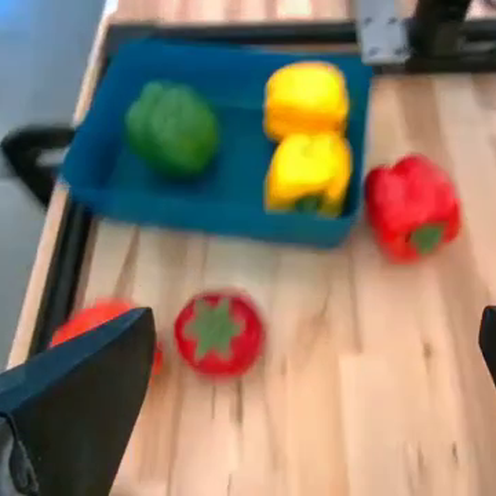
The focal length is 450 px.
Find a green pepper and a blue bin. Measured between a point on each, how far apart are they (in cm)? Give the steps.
Green pepper: pixel (172, 127), depth: about 38.6 cm
Blue bin: pixel (109, 171), depth: about 43.9 cm
Offset across the image: about 8.0 cm
Depth offset = 43.9 - 38.6 = 5.3 cm
Straight-line distance = sqrt(offset across the image^2 + depth offset^2) = sqrt(8.0^2 + 5.3^2) = 9.6 cm
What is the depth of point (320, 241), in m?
0.389
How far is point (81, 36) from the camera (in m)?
1.820
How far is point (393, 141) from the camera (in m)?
0.468
